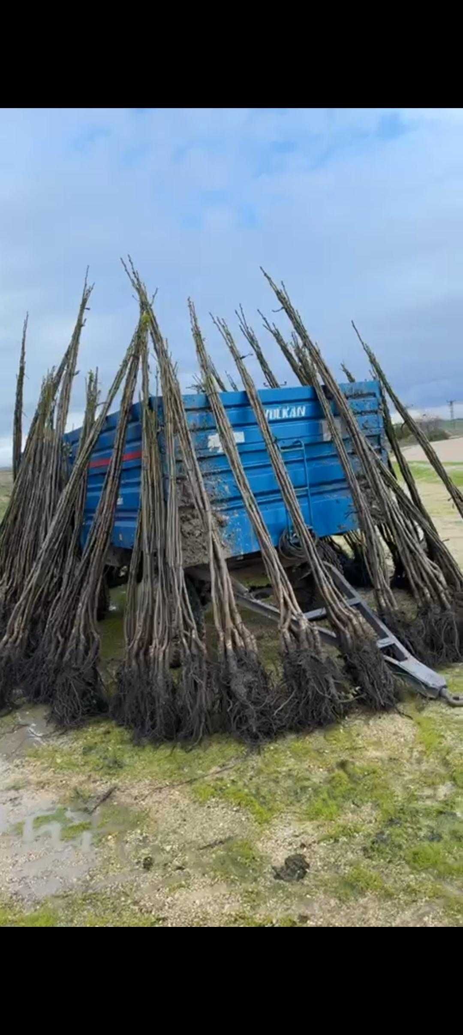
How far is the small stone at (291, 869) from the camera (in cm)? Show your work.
Edges: (272, 867), (309, 867)
Actual span ≈ 13.6 cm
Apparent span = 309 - 272 = 37 px
Focal length ≈ 650 px
Depth = focal length × actual span / apparent span = 650 × 13.6 / 37 = 238.9 cm
